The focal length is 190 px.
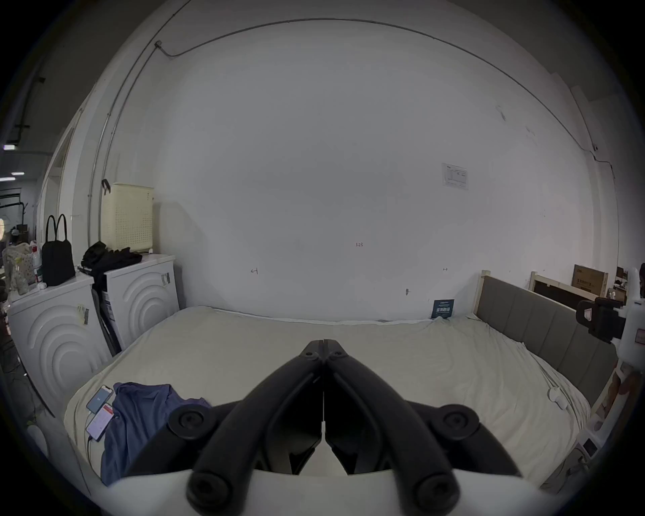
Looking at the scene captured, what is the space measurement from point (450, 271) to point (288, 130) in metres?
1.419

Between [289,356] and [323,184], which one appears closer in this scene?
[289,356]

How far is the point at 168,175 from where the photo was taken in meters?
1.078

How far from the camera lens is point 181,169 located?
1069 mm

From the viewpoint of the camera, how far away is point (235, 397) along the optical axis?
46.5 cm

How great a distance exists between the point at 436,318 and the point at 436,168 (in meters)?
1.005

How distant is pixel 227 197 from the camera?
3.596 ft

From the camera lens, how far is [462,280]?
1.130 m

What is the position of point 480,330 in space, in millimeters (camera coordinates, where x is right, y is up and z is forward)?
(963, -434, 849)

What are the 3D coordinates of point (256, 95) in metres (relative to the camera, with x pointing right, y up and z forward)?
(-0.470, 1.149, 0.969)

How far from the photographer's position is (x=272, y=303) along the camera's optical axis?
119.2 centimetres

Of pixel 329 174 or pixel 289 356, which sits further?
pixel 329 174

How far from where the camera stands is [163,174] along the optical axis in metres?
1.076

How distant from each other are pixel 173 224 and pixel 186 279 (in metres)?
0.428

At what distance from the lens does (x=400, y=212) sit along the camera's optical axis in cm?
108.2

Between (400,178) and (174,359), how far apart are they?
4.907 feet

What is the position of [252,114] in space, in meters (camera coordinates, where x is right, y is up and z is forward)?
(-0.479, 0.980, 0.996)

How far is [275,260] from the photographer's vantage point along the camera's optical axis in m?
1.149

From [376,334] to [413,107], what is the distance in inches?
58.96

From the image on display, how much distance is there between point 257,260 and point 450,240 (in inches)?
50.22

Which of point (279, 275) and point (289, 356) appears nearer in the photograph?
point (289, 356)
